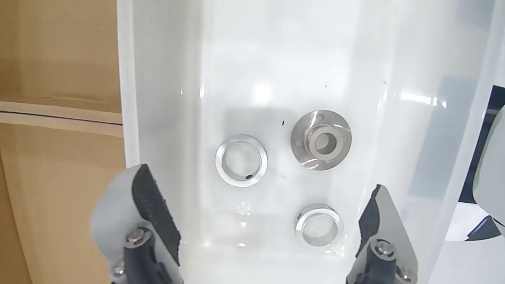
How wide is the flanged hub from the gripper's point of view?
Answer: ~54 mm.
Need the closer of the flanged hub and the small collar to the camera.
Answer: The flanged hub.
